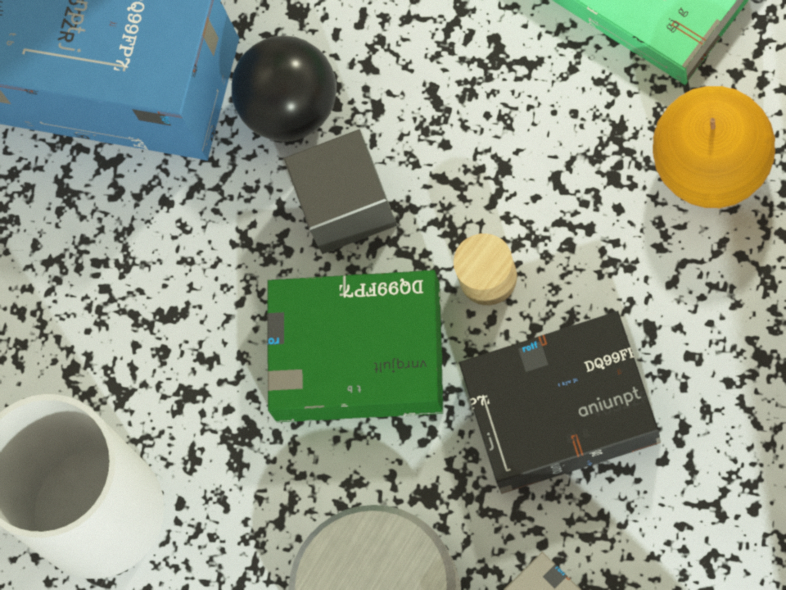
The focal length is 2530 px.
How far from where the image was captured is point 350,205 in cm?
131.9

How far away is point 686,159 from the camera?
129.2 centimetres

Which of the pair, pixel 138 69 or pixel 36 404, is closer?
pixel 36 404

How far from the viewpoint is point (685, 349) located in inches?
51.86

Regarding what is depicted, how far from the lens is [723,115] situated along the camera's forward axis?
1.29m

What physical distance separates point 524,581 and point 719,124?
0.26m

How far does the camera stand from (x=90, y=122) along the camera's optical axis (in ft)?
4.48

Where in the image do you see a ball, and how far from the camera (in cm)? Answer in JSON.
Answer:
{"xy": [283, 88], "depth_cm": 133.2}

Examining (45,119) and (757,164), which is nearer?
(757,164)

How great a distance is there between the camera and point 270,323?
1.32 meters

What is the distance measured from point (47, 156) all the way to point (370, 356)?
0.23m

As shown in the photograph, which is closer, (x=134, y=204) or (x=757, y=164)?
(x=757, y=164)

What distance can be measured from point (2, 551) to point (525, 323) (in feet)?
0.99

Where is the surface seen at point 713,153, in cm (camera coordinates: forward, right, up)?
(128.7, 16.3, 7.2)

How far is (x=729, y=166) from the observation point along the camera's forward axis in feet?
4.22

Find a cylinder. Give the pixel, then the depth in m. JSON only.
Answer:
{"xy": [485, 269], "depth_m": 1.315}

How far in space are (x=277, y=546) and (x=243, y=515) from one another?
0.082ft

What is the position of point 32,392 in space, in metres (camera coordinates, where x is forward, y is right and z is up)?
(1.359, -0.194, -0.053)

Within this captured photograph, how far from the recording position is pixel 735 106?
1.29 m
